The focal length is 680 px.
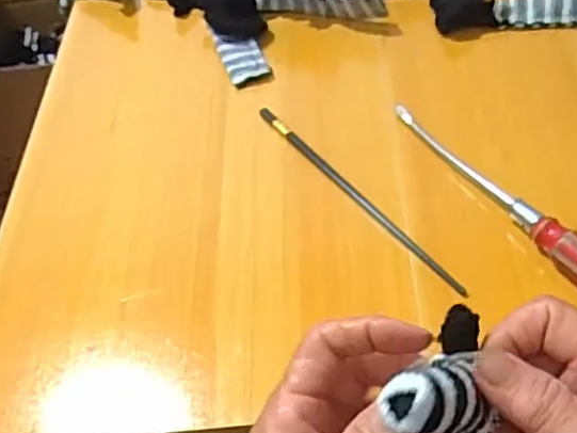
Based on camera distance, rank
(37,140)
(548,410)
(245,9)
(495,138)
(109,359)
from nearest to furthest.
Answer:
1. (548,410)
2. (109,359)
3. (495,138)
4. (37,140)
5. (245,9)

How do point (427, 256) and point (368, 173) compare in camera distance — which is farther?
point (368, 173)

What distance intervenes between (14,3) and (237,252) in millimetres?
1210

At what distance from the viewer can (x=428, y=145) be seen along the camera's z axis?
1.700 feet

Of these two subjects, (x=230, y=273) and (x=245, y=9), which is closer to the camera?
(x=230, y=273)

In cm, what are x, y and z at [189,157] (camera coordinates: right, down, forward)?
(-7.7, -4.6, 55.0)

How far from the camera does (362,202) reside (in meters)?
0.491

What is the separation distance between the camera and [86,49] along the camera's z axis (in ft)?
2.223

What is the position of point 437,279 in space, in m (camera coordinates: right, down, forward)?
(0.099, 0.042, 0.440)

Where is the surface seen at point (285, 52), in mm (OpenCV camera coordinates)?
(-2, -146, 626)

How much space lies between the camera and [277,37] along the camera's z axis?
2.098 feet

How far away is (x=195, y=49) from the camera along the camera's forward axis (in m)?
0.672

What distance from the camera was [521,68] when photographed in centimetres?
55.7

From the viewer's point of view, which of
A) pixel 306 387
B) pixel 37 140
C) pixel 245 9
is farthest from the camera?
pixel 245 9

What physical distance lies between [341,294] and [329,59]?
0.257m

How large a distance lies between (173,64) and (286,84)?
118 millimetres

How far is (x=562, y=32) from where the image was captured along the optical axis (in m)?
0.584

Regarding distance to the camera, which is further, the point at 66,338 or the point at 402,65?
the point at 402,65

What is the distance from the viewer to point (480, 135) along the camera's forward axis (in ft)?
1.701

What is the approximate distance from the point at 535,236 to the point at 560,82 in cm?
17.0

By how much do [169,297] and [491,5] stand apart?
38.0cm

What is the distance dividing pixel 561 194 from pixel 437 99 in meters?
0.135

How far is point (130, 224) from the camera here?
513mm
